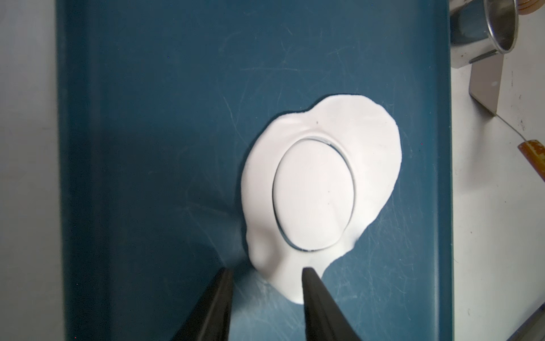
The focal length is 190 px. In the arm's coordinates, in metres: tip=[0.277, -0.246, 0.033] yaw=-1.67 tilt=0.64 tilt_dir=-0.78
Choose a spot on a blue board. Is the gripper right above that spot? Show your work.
Blue board: at (147, 118)
Where the gripper would land: (260, 264)
Error right in the picture ≈ -0.054 m
Error up in the picture ≈ 0.071 m
Picture right, in the arm's axes = (cos(yaw), sin(yaw)) = (cos(-1.67), sin(-1.67)) = (-0.099, -0.995)
Picture up, in the arm's axes = (-sin(yaw), cos(yaw)) = (0.995, -0.099)
Move = error right × picture right + error up × picture up = -0.054 × (-0.099, -0.995) + 0.071 × (0.995, -0.099) = (0.076, 0.047) m
New position = tip + move = (0.277, -0.246) + (0.076, 0.047) = (0.353, -0.199) m
Distance to move = √(0.076² + 0.047²) = 0.089 m
Lined up (within 0.02 m)? 0.089 ≥ 0.02, so no
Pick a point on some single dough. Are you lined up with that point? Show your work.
Single dough: at (374, 141)
Where the gripper would land: (260, 264)
Error right in the picture ≈ 0.090 m
Error up in the picture ≈ 0.068 m
Picture right, in the arm's axes = (cos(yaw), sin(yaw)) = (cos(-1.67), sin(-1.67)) = (-0.099, -0.995)
Picture up, in the arm's axes = (-sin(yaw), cos(yaw)) = (0.995, -0.099)
Move = error right × picture right + error up × picture up = 0.090 × (-0.099, -0.995) + 0.068 × (0.995, -0.099) = (0.059, -0.096) m
New position = tip + move = (0.277, -0.246) + (0.059, -0.096) = (0.336, -0.342) m
Distance to move = √(0.059² + (-0.096)²) = 0.113 m
Lined up (within 0.02 m)? 0.113 ≥ 0.02, so no
